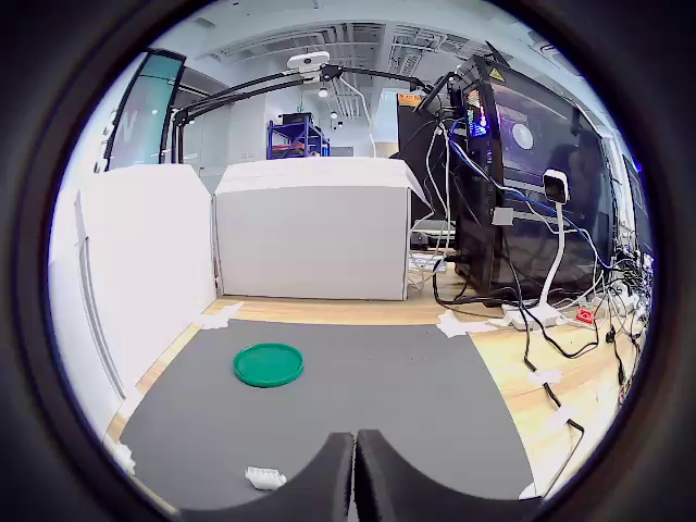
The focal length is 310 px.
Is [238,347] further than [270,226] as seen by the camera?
No

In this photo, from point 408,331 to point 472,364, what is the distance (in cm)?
11.9

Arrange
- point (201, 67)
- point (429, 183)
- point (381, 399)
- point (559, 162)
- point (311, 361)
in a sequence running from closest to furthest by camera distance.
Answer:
point (381, 399) < point (311, 361) < point (559, 162) < point (429, 183) < point (201, 67)

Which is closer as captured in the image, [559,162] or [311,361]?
[311,361]

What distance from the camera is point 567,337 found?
12.93 inches

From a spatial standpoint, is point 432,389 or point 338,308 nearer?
point 432,389

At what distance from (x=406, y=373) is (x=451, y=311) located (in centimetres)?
18.8

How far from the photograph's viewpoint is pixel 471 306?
19.10 inches

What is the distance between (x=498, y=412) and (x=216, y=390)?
0.290 m

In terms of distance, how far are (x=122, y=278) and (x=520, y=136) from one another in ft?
2.052

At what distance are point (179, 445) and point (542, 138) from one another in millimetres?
679

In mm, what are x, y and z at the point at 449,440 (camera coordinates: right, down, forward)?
(84, 147, 206)

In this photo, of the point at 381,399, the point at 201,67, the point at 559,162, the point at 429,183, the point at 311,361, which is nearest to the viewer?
the point at 381,399

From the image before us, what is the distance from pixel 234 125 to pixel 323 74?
15.041 feet

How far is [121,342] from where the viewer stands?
0.741 feet

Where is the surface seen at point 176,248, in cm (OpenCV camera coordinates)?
(-26.3, -3.2, 38.9)

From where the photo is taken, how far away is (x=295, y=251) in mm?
510

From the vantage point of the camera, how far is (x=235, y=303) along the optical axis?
51.1cm

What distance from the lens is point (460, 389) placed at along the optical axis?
0.277 m

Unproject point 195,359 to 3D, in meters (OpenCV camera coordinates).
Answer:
(-0.200, 0.115, 0.327)

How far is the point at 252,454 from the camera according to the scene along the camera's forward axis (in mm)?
191

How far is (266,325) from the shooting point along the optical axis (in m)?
0.432

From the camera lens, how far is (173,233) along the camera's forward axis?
377 millimetres
